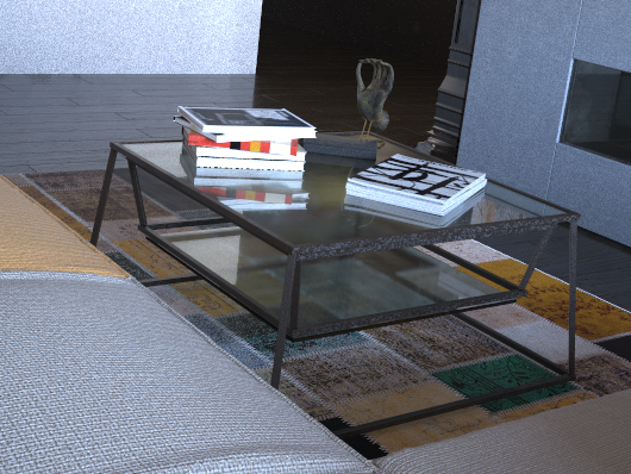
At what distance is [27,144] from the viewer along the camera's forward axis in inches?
155

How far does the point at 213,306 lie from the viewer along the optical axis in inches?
103

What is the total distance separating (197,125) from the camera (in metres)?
2.32

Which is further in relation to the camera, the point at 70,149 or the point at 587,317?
the point at 70,149

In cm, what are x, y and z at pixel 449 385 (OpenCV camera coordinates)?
(30, 33, 233)

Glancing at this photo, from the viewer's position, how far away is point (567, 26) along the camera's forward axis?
3.62 meters

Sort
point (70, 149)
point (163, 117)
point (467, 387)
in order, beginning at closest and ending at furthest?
1. point (467, 387)
2. point (70, 149)
3. point (163, 117)

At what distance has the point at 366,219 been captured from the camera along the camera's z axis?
81.7 inches

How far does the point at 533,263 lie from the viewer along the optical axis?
232cm

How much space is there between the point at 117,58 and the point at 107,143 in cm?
152

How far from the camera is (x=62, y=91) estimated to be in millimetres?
4941

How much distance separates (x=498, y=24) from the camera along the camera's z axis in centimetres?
388

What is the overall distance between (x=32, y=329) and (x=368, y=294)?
1.02 meters

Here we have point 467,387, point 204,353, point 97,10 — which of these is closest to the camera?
point 204,353

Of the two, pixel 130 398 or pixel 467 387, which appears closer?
pixel 130 398

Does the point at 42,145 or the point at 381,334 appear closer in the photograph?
the point at 381,334

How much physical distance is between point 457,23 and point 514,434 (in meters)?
3.17

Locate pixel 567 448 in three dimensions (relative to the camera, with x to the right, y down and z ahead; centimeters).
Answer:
(31, 26, 132)

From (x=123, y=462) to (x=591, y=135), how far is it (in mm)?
2792

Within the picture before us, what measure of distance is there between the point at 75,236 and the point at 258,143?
527 millimetres

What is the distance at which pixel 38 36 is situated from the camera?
17.1 feet

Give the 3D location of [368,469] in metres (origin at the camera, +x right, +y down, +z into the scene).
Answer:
(0.06, 0.28, 1.26)

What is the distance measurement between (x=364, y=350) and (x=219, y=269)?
402 mm
